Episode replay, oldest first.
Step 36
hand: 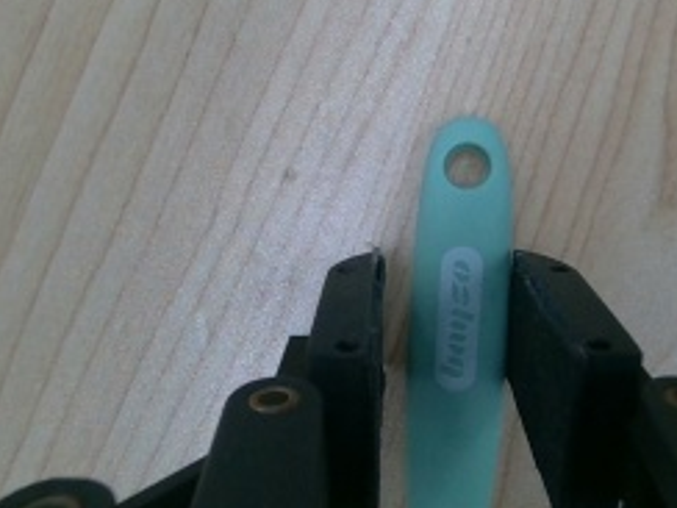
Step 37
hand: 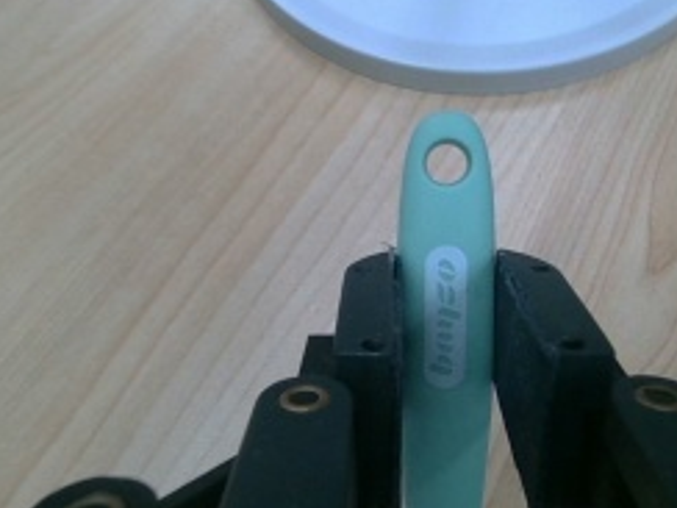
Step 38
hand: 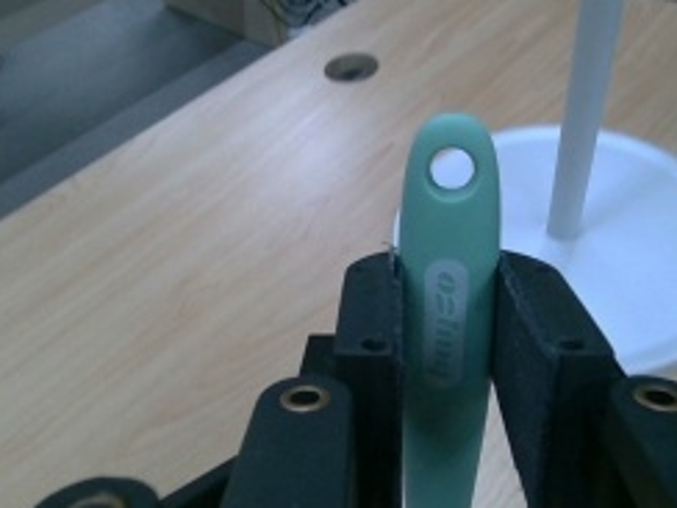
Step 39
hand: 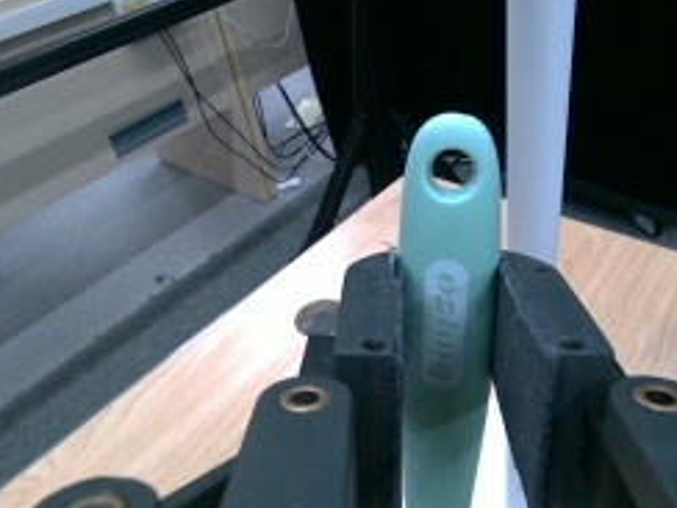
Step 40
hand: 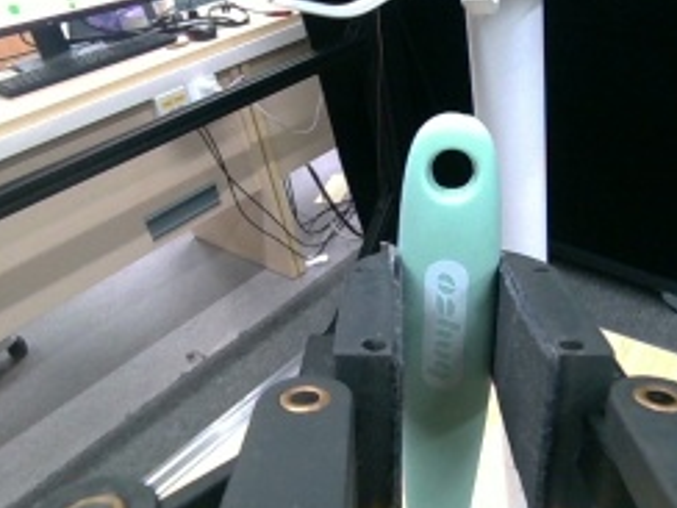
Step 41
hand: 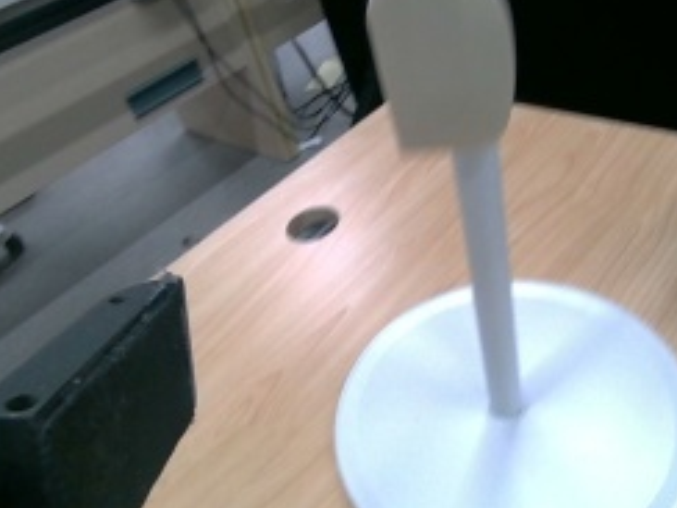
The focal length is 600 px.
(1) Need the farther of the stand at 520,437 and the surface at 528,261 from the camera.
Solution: the surface at 528,261
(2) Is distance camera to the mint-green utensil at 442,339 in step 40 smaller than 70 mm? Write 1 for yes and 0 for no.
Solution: 0
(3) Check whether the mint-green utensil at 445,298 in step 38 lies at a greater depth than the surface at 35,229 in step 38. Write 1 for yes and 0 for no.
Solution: 0
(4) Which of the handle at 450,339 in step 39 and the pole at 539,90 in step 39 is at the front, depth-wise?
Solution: the handle
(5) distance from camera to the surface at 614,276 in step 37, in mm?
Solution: 179 mm
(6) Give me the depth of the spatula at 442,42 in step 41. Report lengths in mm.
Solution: 195 mm
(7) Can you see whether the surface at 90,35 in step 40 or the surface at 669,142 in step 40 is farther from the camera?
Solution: the surface at 90,35 in step 40
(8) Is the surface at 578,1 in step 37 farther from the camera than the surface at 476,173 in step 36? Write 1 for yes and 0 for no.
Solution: 1
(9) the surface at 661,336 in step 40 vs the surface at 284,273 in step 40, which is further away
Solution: the surface at 284,273 in step 40
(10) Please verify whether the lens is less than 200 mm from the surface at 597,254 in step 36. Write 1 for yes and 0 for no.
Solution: 1
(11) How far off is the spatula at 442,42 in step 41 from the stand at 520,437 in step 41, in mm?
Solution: 230 mm
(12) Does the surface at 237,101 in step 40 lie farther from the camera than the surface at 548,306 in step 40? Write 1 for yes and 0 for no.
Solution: 1
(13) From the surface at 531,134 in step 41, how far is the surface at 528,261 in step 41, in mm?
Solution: 183 mm
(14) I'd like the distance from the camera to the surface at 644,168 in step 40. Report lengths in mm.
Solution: 1287 mm
